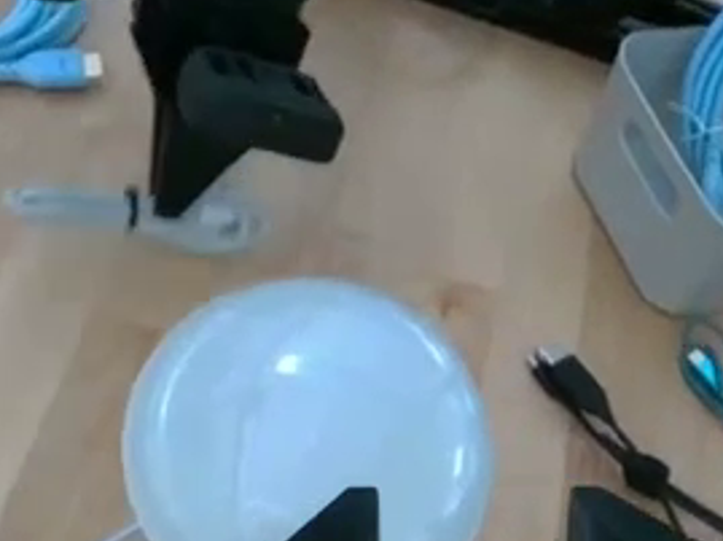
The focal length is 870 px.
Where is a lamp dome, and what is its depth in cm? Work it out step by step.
Pixel: (302, 421)
Opposite edges: (125, 464), (487, 435)
Apparent size = √((487 − 125)² + (464 − 435)²) = 363 px
Real size ≈ 9.3 cm
Depth = focal length × real size / apparent size = 870 × 9.3 / 363 = 22.3 cm
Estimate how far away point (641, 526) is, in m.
0.091
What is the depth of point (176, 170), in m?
0.374
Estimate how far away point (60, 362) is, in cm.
39.0
